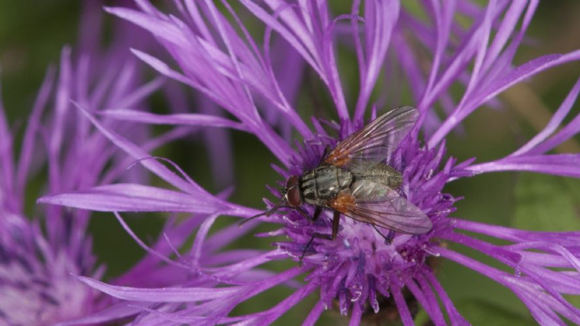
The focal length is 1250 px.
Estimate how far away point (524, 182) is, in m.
0.101
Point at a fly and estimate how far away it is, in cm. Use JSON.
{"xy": [360, 180], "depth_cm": 9.4}
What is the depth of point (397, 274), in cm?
9.1
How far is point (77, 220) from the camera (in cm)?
10.9
